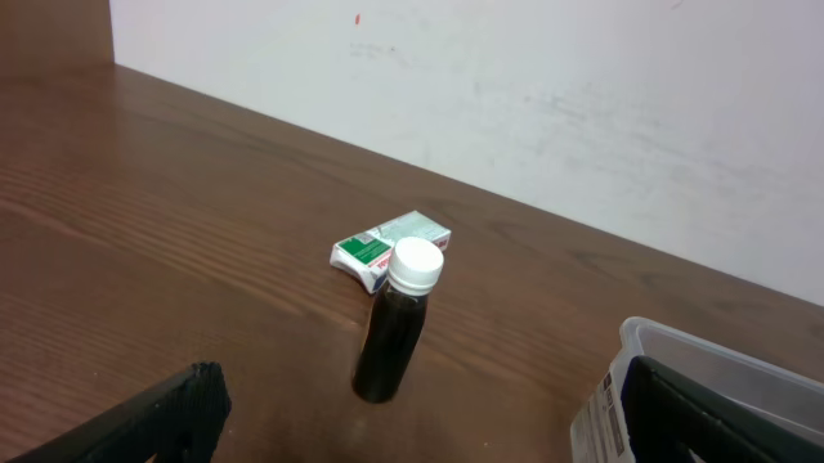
Along the line the hand is pointing, how far ahead of the fingertips does the dark bottle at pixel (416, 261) lie?
A. 280 millimeters
B. 130 millimeters
C. 605 millimeters
D. 1306 millimeters
B
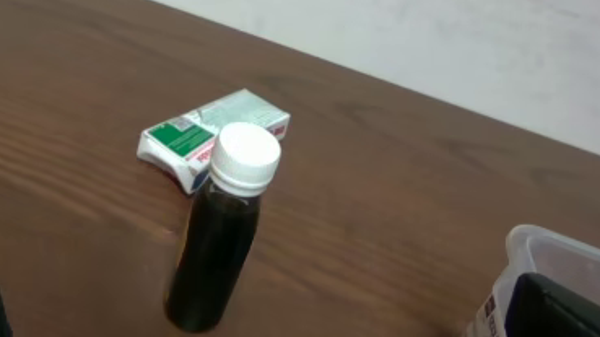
Along the line the hand is pointing, how far ahead of the fingertips does the dark bottle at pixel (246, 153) lie?
A. 129 millimeters
B. 231 millimeters
A
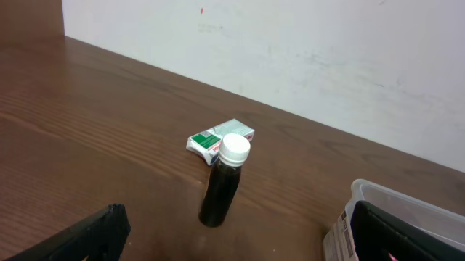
Along the line the hand is pointing, how far ahead of the fingertips does the dark bottle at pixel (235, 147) lie?
A. 129 millimeters
B. 252 millimeters
A
